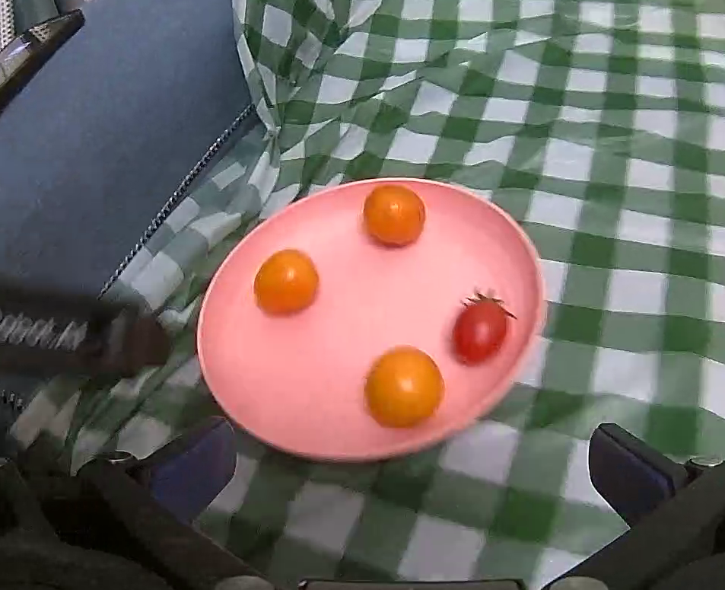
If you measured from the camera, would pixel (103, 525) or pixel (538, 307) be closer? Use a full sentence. In this photo, of pixel (103, 525) and pixel (538, 307), the one closer to the camera is pixel (103, 525).
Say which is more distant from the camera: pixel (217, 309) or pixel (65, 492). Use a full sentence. Seen from the camera, of pixel (217, 309) and pixel (65, 492) the further one is pixel (217, 309).
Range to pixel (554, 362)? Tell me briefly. Pixel (554, 362) lies at roughly 11.4 inches from the camera.
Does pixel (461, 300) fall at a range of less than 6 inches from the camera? no
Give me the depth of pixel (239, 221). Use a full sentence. Seen from the camera, pixel (239, 221) lies at a depth of 15.2 inches.
